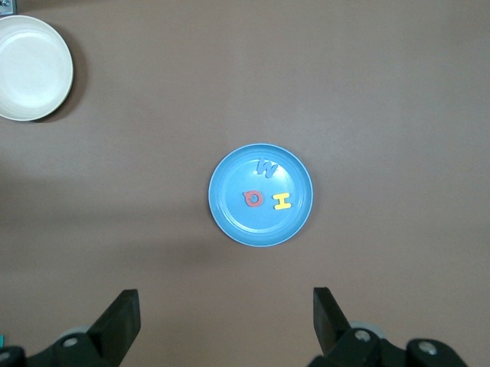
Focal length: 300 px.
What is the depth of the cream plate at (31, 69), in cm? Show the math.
True size ≈ 19.2 cm
Opposite edges: (37, 18), (37, 119)
Apparent size = 119 − 18 = 101 px
Depth = focal length × true size / apparent size = 300 × 19.2 / 101 = 57.0 cm
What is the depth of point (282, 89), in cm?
57.5
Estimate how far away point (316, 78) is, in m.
0.572
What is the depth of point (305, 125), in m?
0.577
